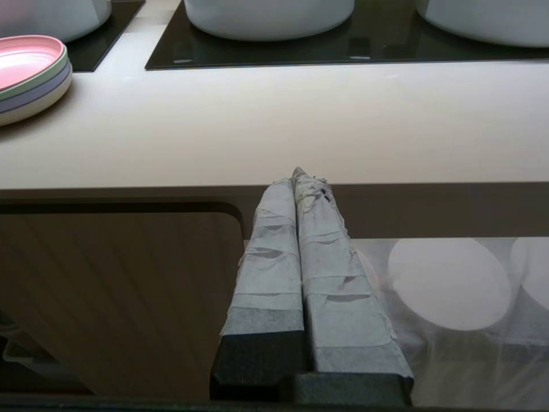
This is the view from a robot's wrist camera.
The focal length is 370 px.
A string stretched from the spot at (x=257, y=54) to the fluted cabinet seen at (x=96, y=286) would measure seventeen inches.
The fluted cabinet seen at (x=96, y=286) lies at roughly twenty inches from the camera.
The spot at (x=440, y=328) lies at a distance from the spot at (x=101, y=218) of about twenty-four inches.
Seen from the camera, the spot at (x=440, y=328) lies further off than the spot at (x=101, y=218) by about eleven inches.
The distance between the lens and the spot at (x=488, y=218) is sixteen inches.
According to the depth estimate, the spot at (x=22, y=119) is eighteen inches from the camera.
